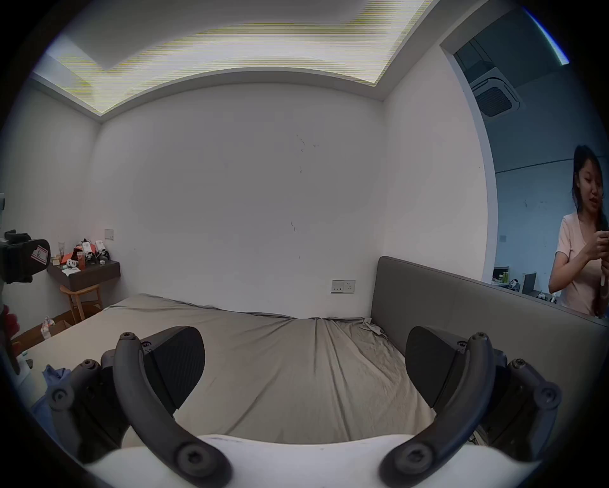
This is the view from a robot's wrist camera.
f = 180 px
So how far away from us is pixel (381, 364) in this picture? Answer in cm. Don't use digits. Seventy-three centimetres.
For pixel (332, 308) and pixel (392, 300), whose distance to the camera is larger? Pixel (332, 308).
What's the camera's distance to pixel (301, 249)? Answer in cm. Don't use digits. One hundred twenty-three centimetres.
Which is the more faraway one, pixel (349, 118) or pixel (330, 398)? Pixel (349, 118).
